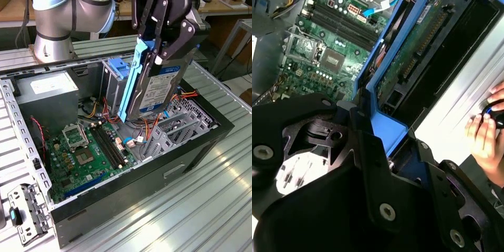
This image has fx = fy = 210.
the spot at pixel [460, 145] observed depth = 0.566 m
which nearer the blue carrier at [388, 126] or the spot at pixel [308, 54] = the blue carrier at [388, 126]
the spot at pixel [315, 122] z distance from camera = 0.101 m
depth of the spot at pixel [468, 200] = 0.108 m
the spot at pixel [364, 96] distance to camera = 0.150 m
